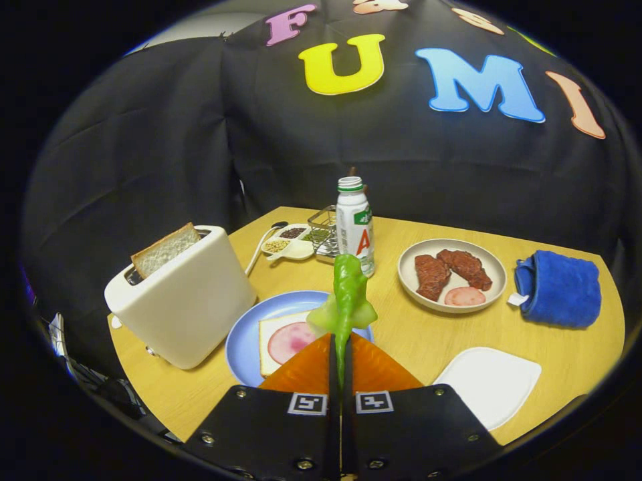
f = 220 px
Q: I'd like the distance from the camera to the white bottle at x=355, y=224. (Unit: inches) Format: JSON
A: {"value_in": 13.6}
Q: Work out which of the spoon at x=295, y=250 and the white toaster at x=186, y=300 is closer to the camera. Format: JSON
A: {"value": "white toaster"}
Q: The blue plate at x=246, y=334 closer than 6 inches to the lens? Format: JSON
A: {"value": false}
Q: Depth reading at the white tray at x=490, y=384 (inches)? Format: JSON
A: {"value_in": 5.5}
